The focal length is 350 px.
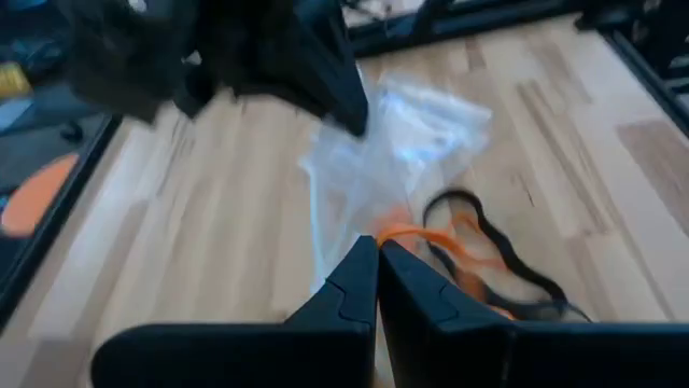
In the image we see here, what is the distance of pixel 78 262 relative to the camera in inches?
16.49

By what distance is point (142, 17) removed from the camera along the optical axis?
118 millimetres

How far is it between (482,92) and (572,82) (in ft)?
0.330

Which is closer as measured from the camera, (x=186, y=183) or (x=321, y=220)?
(x=321, y=220)

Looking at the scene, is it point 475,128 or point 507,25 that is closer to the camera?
point 475,128

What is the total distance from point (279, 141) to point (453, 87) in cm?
23.9

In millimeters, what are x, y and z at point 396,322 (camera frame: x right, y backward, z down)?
(11, -80, 29)

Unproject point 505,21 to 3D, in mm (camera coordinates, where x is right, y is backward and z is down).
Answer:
(225, -491, -250)

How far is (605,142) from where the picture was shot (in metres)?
0.350

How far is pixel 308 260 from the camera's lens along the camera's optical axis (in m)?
0.348

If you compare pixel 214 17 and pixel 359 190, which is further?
pixel 359 190

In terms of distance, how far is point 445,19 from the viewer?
50.8cm

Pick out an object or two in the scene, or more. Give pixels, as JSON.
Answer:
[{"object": "orange rubber band", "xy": [426, 234]}]

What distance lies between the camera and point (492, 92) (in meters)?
0.430

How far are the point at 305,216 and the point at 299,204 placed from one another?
1.9 cm

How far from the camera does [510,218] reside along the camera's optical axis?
32.6cm

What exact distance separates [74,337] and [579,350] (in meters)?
0.461

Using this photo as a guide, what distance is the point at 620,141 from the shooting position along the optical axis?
1.138ft
